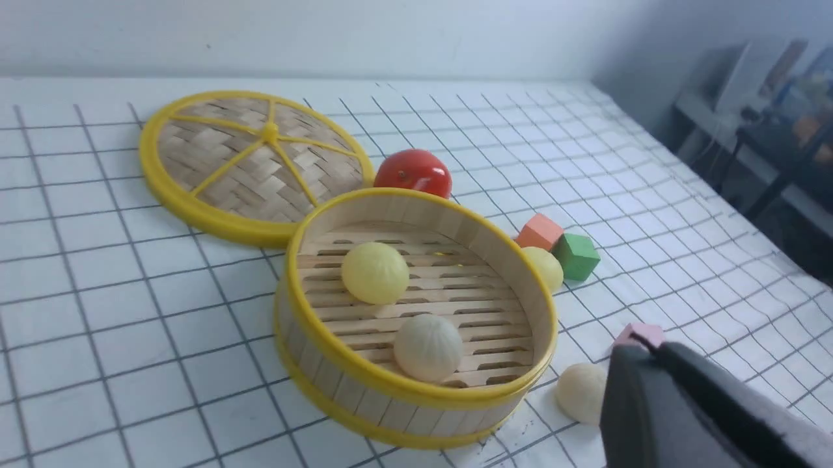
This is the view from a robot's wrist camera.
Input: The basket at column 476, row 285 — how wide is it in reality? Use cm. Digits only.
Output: 19.8
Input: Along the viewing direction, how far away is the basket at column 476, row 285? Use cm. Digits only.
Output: 51.8
